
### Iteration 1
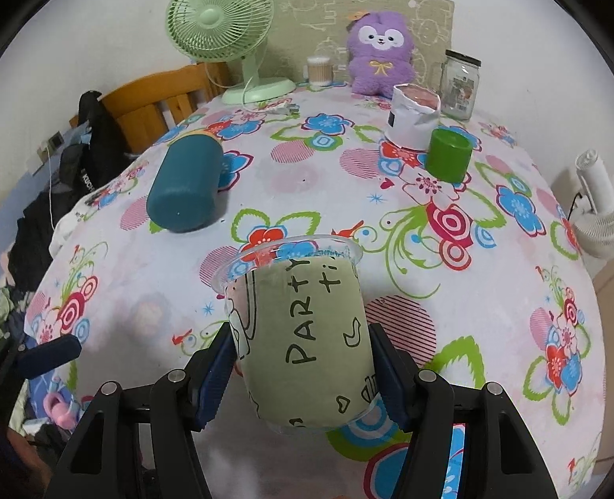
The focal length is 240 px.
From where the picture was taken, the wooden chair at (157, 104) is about 24.1 inches away.
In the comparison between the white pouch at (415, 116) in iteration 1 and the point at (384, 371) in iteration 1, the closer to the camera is the point at (384, 371) in iteration 1.

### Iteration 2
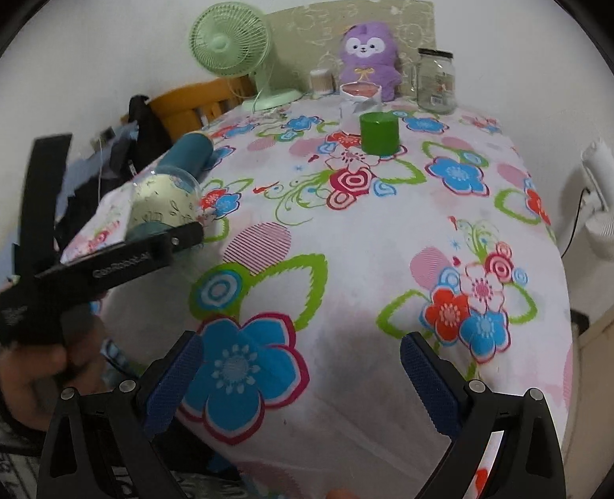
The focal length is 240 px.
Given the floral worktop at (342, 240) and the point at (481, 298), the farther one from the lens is the floral worktop at (342, 240).
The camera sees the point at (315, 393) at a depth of 4.7 inches.
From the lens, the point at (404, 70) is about 17.7 inches away.
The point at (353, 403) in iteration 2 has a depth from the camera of 4.4 inches.
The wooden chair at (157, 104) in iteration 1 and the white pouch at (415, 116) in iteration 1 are 32.0 inches apart.
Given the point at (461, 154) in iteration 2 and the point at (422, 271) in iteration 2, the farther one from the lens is the point at (461, 154) in iteration 2.
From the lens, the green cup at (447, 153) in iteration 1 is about 8.2 inches away.
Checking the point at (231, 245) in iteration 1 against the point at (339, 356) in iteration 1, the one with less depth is the point at (339, 356) in iteration 1.
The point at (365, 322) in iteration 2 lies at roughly 5.7 inches from the camera.
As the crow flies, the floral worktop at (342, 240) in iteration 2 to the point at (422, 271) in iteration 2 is 2.6 inches.
